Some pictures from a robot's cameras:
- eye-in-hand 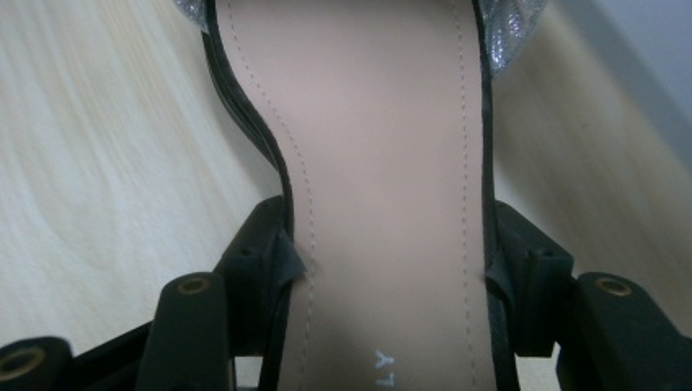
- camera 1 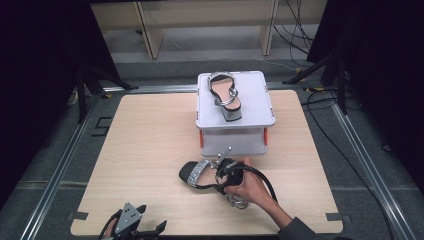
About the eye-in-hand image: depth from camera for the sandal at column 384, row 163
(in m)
0.088 meters

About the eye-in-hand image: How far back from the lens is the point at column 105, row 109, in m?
0.129 meters

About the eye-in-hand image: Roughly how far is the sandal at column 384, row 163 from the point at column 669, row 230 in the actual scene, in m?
0.107 meters

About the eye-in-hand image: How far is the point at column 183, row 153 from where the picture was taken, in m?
0.126 meters

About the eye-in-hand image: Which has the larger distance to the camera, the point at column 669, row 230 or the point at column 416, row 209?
the point at column 669, row 230

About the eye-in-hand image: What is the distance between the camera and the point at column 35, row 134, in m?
0.128 meters

